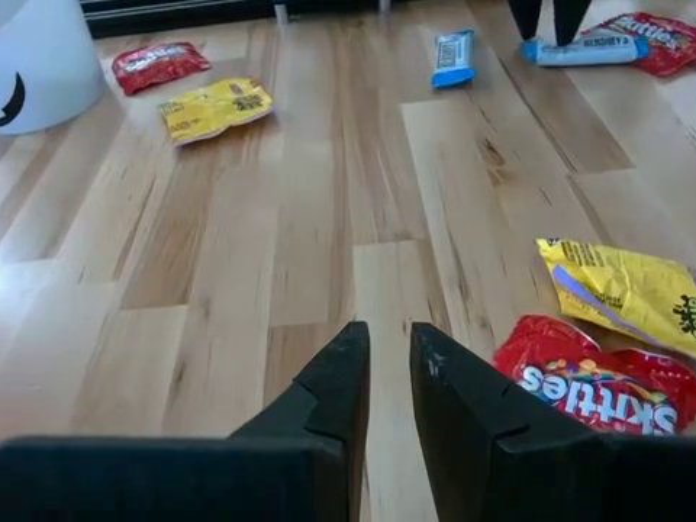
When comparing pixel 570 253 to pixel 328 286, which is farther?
pixel 328 286

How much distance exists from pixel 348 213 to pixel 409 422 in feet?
0.434

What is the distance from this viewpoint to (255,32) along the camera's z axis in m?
0.474

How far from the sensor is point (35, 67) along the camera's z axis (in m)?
0.352

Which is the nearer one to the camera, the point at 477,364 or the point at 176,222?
the point at 477,364

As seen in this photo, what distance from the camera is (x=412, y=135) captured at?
1.077 ft

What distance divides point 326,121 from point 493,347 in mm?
216

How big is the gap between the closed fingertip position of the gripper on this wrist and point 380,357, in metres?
0.108

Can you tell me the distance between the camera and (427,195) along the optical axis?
0.286m

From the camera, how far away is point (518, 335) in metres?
0.212

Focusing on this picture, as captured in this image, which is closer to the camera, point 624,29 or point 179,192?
point 179,192

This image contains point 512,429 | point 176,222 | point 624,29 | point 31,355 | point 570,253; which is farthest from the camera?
point 624,29

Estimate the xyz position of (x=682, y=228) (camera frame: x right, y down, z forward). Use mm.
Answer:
(179, -17, 249)

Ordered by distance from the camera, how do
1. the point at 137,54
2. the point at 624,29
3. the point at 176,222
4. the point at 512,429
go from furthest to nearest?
1. the point at 137,54
2. the point at 624,29
3. the point at 176,222
4. the point at 512,429

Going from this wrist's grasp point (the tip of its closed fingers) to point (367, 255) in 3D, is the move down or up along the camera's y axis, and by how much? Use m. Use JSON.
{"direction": "up", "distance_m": 0.023}

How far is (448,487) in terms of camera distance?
77 mm

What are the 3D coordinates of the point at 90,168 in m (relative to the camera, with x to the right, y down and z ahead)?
(-0.187, -0.067, 0.340)

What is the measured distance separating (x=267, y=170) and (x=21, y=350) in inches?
6.89

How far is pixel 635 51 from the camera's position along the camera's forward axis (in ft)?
1.171

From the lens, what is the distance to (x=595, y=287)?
193mm

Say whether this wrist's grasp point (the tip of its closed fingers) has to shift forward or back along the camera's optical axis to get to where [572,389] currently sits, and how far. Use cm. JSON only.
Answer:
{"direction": "forward", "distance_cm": 7.2}

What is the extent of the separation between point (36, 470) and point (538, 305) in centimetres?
22.3

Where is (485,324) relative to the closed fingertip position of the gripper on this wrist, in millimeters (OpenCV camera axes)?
(54, 10, 112)

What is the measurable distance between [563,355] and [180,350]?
0.571 feet

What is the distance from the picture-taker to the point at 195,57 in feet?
1.440

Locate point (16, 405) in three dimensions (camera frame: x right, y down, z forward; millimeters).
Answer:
(-153, 67, 215)

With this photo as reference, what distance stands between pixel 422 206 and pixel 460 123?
0.091m
